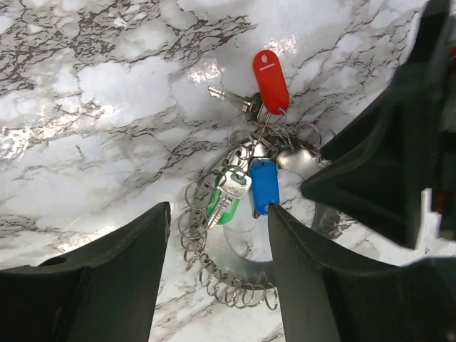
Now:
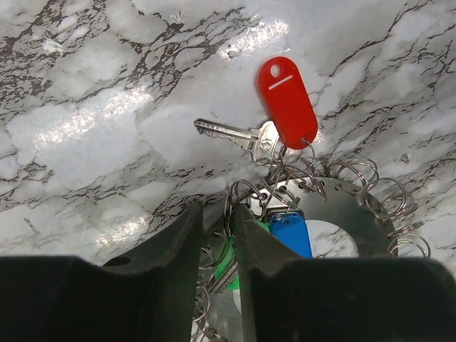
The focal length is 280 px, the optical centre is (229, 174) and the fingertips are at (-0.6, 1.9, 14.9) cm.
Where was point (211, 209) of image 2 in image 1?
[213, 154]
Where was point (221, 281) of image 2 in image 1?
[212, 215]
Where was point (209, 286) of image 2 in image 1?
[205, 217]
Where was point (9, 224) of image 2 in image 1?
[64, 149]
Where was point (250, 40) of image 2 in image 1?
[249, 37]
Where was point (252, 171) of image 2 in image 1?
[244, 128]
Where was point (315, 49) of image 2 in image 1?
[289, 49]
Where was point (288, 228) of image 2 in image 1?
[263, 169]
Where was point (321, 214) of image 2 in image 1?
[290, 165]
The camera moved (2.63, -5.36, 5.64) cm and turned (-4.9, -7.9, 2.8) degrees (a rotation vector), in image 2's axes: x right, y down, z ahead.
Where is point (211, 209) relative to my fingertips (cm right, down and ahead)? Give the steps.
Same point in image 1: (213, 154)
Lens distortion: small
Without the rotation = (213, 154) rotated by (4.9, 7.9, -2.8) degrees = (250, 130)
Parallax in y = 130 − 209 = -79 px
Pixels from centre = 130 − 174 = -44 px
Depth = (focal length × move down − pixels from centre × move ahead) / parallax = (280 × (-5.36) − (-44) × 5.64) / (-79) = (-1500.8 − (-248.16)) / (-79) = -1252.64 / (-79) = 15.9 cm
Right of the camera = (x − centre x) × depth / focal length = (211 − 229) × 15.9 / 280 = -1.0 cm
Down from the camera = (y − centre y) × depth / focal length = (209 − 174) × 15.9 / 280 = 2.0 cm
From the fingertips = (right, down, depth) − fingertips = (-1.0, 2.0, 15.9) − (-0.6, 1.9, 14.9) = (-0.4, 0.1, 1.0) cm
Between the fingers? yes
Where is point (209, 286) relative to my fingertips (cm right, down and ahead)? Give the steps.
Same point in image 1: (205, 217)
Lens distortion: small
Without the rotation = (205, 217) rotated by (4.9, 7.9, -2.8) degrees = (245, 193)
Parallax in y = 193 − 286 = -93 px
Pixels from centre = 193 − 174 = 19 px
Depth = (focal length × move down − pixels from centre × move ahead) / parallax = (280 × (-5.36) − 19 × 5.64) / (-93) = (-1500.8 − 107.16) / (-93) = -1607.96 / (-93) = 17.3 cm
Right of the camera = (x − centre x) × depth / focal length = (209 − 229) × 17.3 / 280 = -1.2 cm
Down from the camera = (y − centre y) × depth / focal length = (286 − 174) × 17.3 / 280 = 6.9 cm
From the fingertips = (right, down, depth) − fingertips = (-1.2, 6.9, 17.3) − (-0.6, 1.9, 14.9) = (-0.6, 5.0, 2.4) cm
Between the fingers? no
